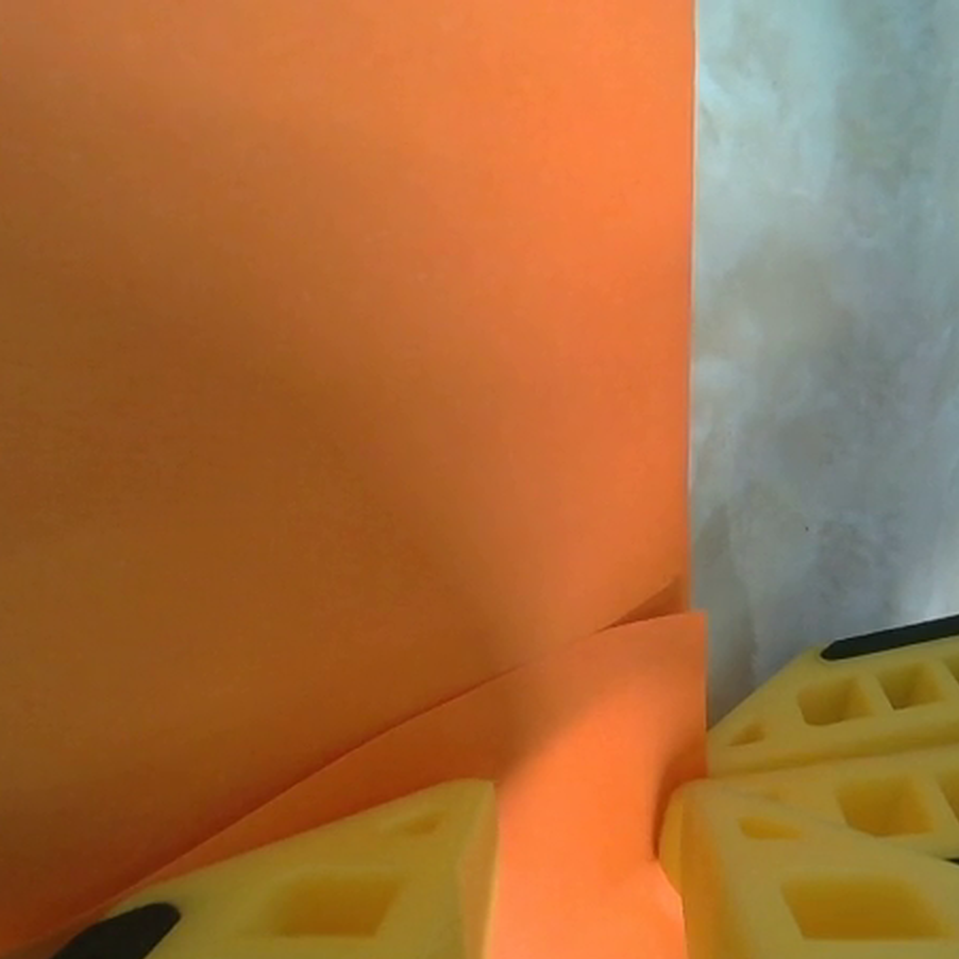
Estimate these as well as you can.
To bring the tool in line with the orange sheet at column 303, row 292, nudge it left.
